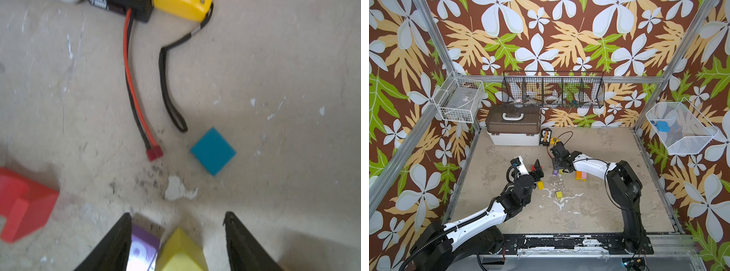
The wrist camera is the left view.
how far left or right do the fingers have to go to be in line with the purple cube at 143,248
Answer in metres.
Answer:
0.026 to the left
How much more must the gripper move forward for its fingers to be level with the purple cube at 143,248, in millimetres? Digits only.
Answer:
9
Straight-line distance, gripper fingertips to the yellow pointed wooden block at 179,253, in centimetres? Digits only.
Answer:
3.1
